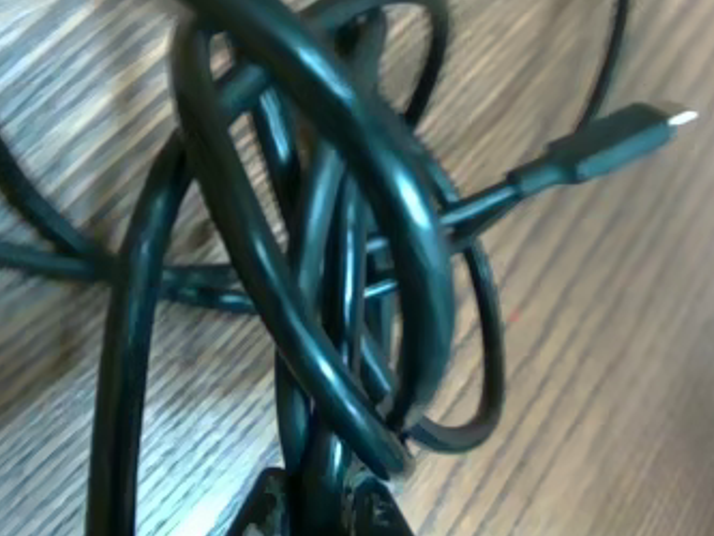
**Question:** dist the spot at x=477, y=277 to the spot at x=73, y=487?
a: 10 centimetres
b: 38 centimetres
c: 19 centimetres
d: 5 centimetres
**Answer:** a

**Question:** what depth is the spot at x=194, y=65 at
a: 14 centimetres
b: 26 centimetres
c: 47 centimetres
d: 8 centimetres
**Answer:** d

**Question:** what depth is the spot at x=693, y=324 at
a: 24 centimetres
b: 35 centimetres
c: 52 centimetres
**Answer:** a

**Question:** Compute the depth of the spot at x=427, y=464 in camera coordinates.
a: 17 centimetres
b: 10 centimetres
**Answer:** a

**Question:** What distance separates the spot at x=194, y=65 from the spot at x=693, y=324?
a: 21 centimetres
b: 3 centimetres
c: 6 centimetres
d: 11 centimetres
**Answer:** a

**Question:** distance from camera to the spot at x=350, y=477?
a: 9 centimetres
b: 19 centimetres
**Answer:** a

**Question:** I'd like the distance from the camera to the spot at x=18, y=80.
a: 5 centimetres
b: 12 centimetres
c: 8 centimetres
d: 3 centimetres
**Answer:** b

